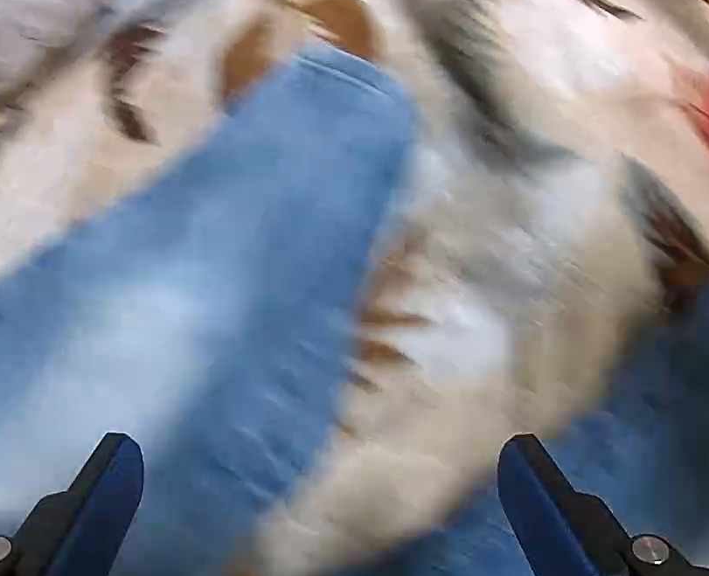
1. When you look at this picture and think about how far things are from the camera, which would you say is nearer, the spot at pixel (164, 294) or the spot at pixel (655, 409)?
spot at pixel (655, 409)
2. When you look at this picture and think about how far things are from the camera, which would you say is nearer, the spot at pixel (277, 475) or the leaf-patterned blanket near (503, 153)?
spot at pixel (277, 475)
3. When you look at this picture and think about how far things are from the camera, which would you say is nearer, the spot at pixel (337, 463) or the spot at pixel (108, 113)?
spot at pixel (337, 463)
4. When you look at this picture and think about how far things are from the camera, which would you say is nearer, the spot at pixel (593, 25) or the spot at pixel (648, 512)?
spot at pixel (648, 512)
5. how far between the spot at pixel (277, 475) and the spot at pixel (108, 113)
Measure in inches.
8
